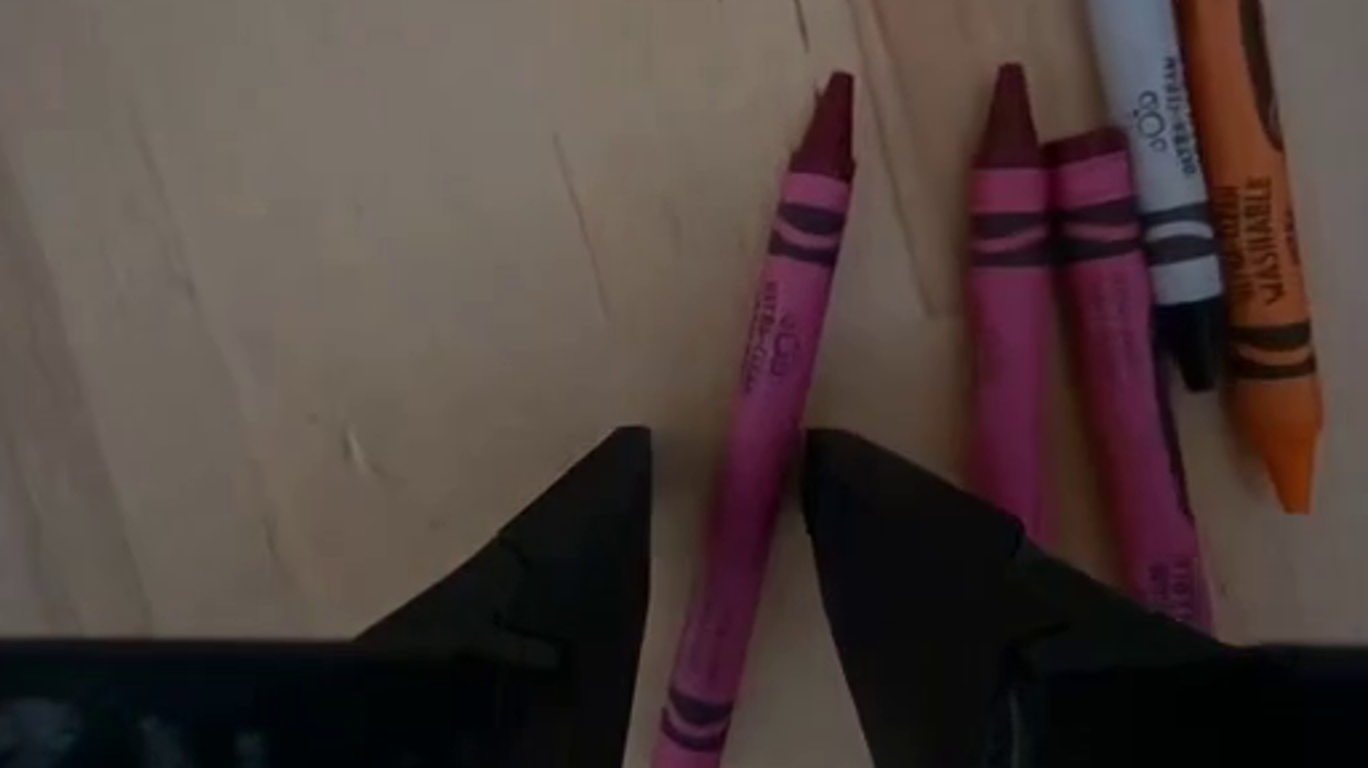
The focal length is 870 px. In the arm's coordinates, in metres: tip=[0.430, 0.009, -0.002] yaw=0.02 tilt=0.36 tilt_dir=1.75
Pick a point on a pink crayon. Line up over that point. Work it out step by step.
Pink crayon: at (1012, 289)
Going straight down, the gripper lands at: (750, 470)
Gap right in the image: about 0.029 m
Gap up in the image: about 0.022 m
Image right, in the arm's axes = (cos(yaw), sin(yaw)) = (cos(0.02), sin(0.02)) = (1.000, 0.020)
Image up, in the arm's axes = (-sin(yaw), cos(yaw)) = (-0.020, 1.000)
Move = gap right * image right + gap up * image up = 0.029 * (1.000, 0.020) + 0.022 * (-0.020, 1.000) = (0.029, 0.023) m
Target = tip + move = (0.430, 0.009) + (0.029, 0.023) = (0.459, 0.032) m
Length of the move = sqrt(0.029^2 + 0.023^2) = 0.037 m
Lined up before the move (within 0.02 m)? 0.037 >= 0.02, so no
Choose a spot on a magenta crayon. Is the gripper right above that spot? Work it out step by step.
Magenta crayon: at (1100, 230)
Going straight down, the gripper lands at: (750, 470)
Gap right in the image: about 0.040 m
Gap up in the image: about 0.028 m
Image right, in the arm's axes = (cos(yaw), sin(yaw)) = (cos(0.02), sin(0.02)) = (1.000, 0.020)
Image up, in the arm's axes = (-sin(yaw), cos(yaw)) = (-0.020, 1.000)
Move = gap right * image right + gap up * image up = 0.040 * (1.000, 0.020) + 0.028 * (-0.020, 1.000) = (0.039, 0.029) m
Target = tip + move = (0.430, 0.009) + (0.039, 0.029) = (0.469, 0.038) m
Length of the move = sqrt(0.039^2 + 0.029^2) = 0.049 m
Lined up (within 0.02 m)? 0.049 >= 0.02, so no
